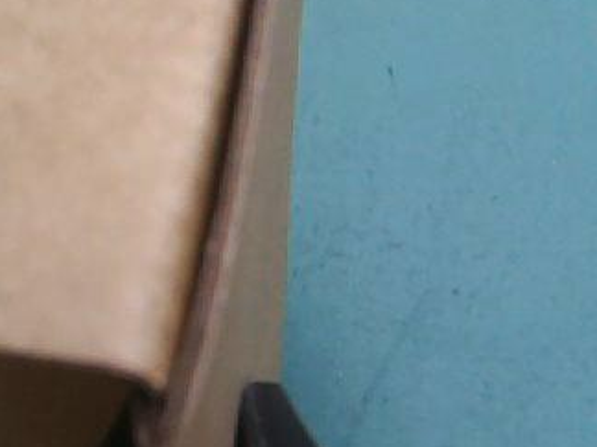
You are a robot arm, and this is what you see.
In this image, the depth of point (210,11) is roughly 9 cm.
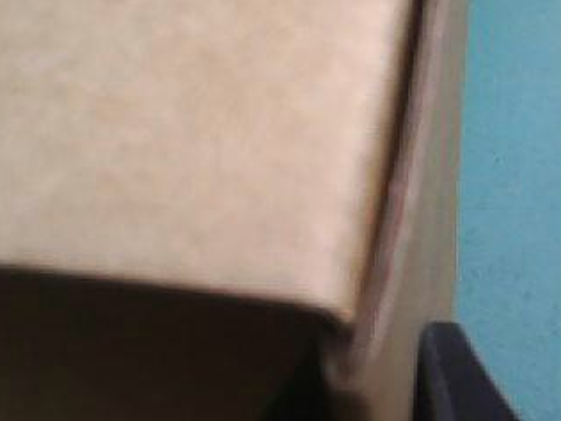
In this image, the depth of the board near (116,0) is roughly 10 cm.
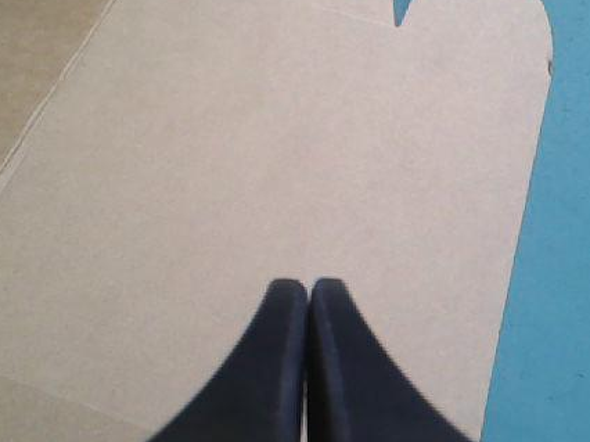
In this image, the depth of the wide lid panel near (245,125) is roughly 40 cm.
